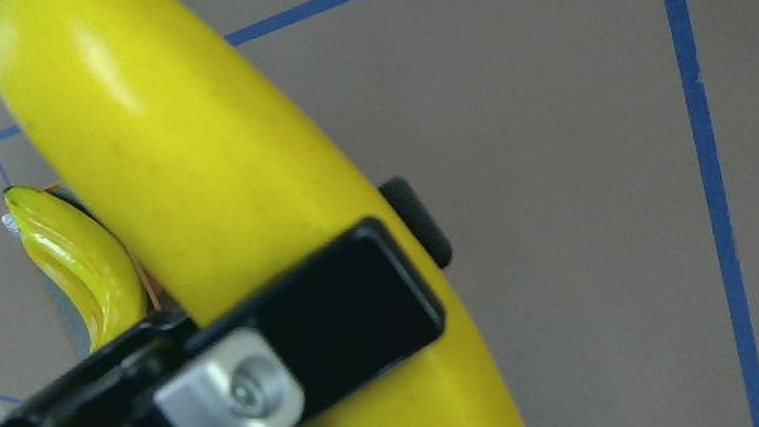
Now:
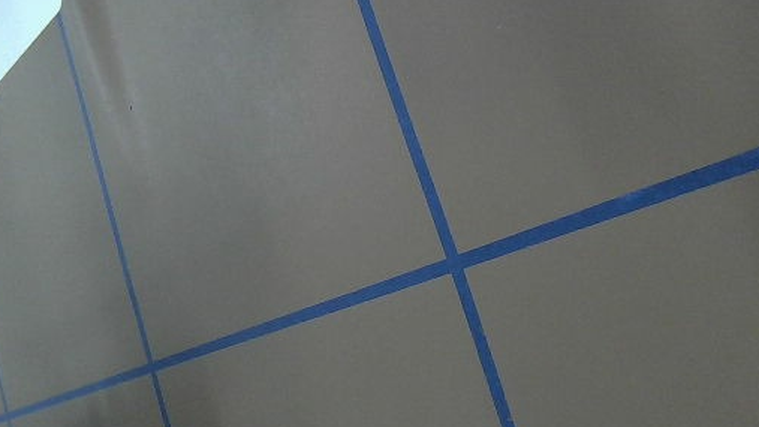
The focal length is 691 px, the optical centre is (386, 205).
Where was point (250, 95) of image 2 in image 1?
out of view
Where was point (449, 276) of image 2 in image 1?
out of view
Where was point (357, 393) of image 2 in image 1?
[469, 70]
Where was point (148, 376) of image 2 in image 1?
hidden
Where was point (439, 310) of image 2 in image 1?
out of view
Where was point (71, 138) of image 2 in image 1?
out of view
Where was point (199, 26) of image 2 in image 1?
out of view
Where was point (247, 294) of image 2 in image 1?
out of view
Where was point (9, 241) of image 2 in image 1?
out of view
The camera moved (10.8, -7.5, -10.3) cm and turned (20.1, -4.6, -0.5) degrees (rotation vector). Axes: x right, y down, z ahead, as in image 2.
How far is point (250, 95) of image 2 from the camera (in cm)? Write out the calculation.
In image 1: out of view, so can't triangulate
Depth by eye: about 56.8 cm
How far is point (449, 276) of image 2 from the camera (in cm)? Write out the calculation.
In image 1: out of view, so can't triangulate
Depth by eye: about 46.0 cm
